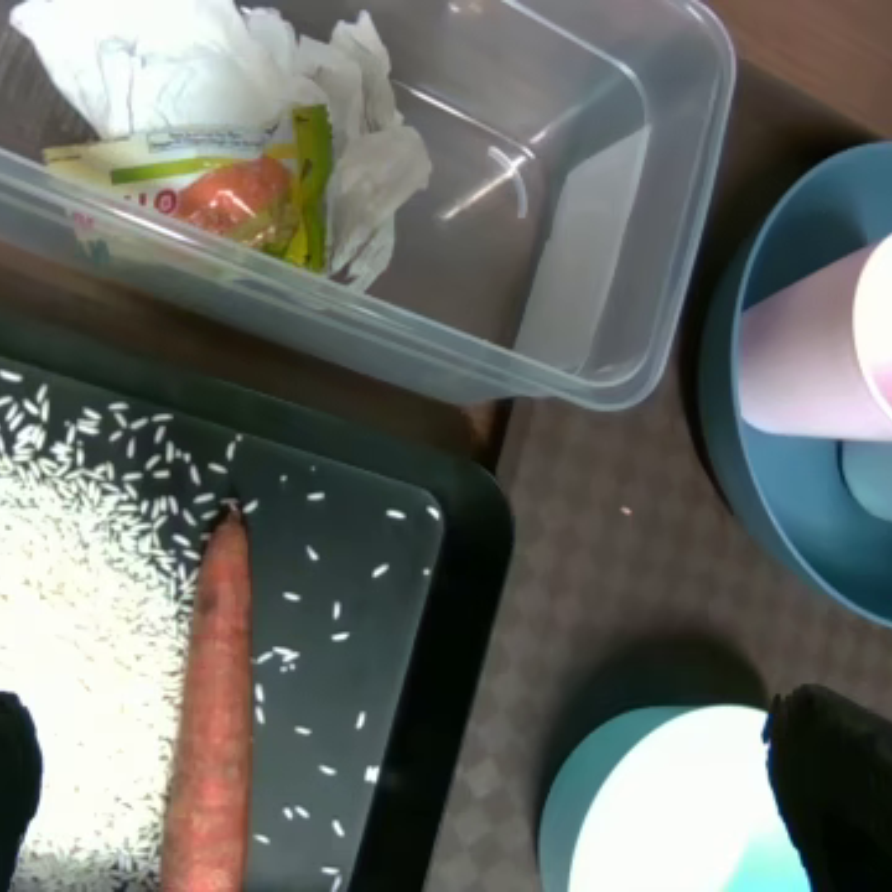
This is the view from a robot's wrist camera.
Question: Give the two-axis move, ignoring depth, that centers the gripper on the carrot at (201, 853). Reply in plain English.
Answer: Shift it 2.4 inches to the left and 5.9 inches down.

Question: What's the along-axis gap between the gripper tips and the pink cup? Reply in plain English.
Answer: It's 7.4 inches.

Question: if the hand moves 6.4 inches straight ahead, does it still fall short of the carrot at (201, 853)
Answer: no

